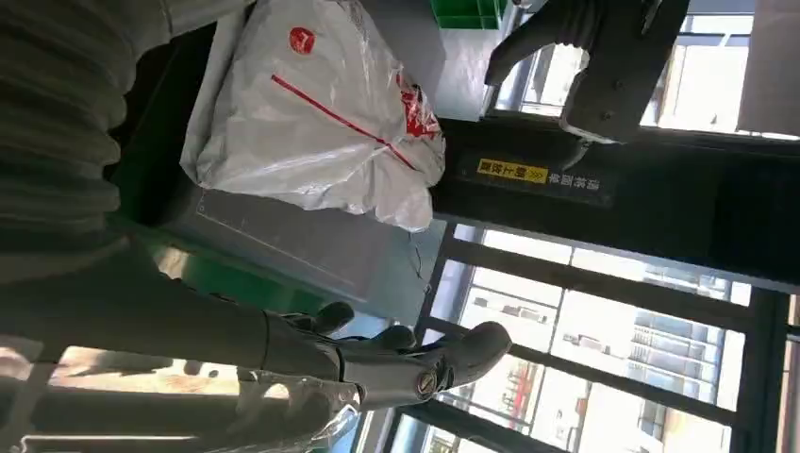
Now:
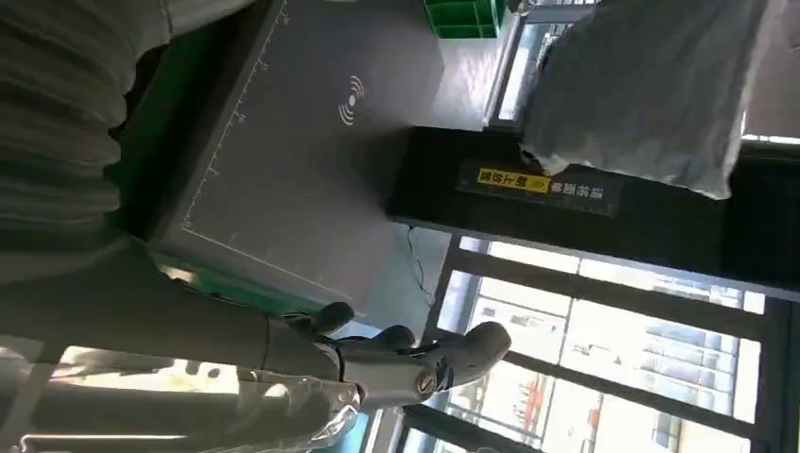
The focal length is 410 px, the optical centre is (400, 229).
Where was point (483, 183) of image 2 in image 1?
[483, 173]
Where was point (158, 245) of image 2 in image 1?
[173, 228]
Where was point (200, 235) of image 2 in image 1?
[212, 219]
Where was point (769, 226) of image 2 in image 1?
[757, 220]
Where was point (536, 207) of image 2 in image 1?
[533, 197]
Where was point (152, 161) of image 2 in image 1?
[166, 146]
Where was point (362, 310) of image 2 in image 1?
[362, 296]
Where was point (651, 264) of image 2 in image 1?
[645, 255]
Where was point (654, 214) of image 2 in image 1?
[648, 207]
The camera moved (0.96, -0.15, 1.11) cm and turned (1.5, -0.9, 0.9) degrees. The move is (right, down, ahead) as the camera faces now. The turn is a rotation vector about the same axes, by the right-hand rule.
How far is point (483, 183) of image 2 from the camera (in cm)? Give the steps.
In image 1: (483, 173)
Lens distortion: small
Without the rotation = (483, 173) rotated by (-1.5, 0.9, -0.9) degrees = (489, 182)
Disparity in x = 489 - 483 = 6 px, too small to triangulate
Depth ≈ 55.1 cm
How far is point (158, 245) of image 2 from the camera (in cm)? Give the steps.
In image 1: (173, 228)
Lens distortion: small
Without the rotation = (173, 228) rotated by (-1.5, 0.9, -0.9) degrees = (181, 242)
Disparity in x = 181 - 158 = 23 px
Pixels from centre = 181 - 400 = -219 px
Depth = (focal length · move right - pixels from centre · move ahead) / disparity = (410 · 0.96 - (-219) · 1.11) / 23 = (393.6 - (-243.09)) / 23 = 636.69 / 23 = 27.7 cm
